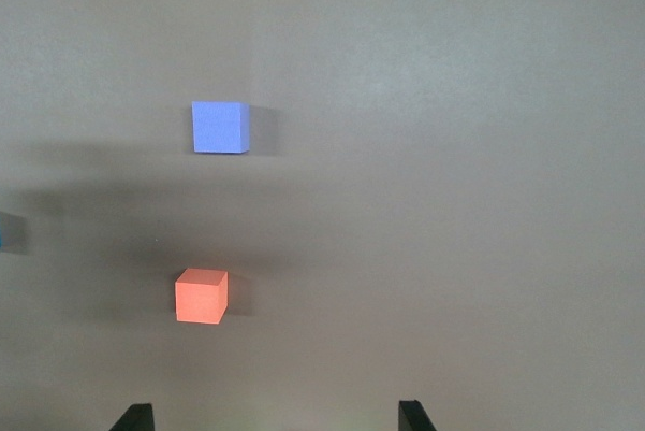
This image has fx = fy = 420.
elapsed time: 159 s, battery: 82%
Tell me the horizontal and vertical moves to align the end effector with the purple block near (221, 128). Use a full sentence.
Aiming the tool tip at the purple block near (221, 128) without moving forward requires 3.5 inches to the left and 7.0 inches up.
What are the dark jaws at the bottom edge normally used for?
Gripping and picking up objects
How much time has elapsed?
159 s
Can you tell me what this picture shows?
A blue block and an orange-red block sit on a plain grey surface, with two dark gripper tips at the bottom edge and a bit of something blue at the left edge.
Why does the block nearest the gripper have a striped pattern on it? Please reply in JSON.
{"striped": false, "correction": "The block nearest the gripper is a plain colour with no stripes."}
